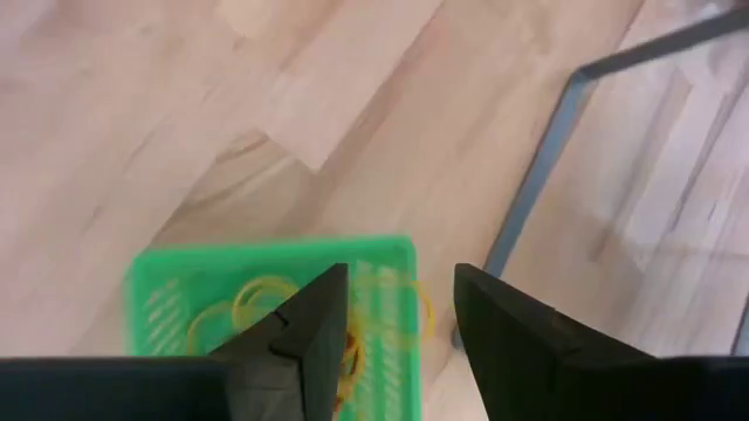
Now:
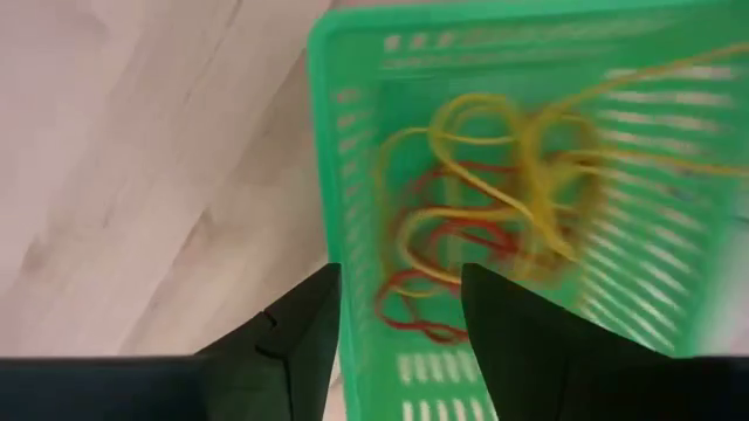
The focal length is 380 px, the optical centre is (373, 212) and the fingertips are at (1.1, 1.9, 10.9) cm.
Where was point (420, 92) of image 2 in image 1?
[225, 279]
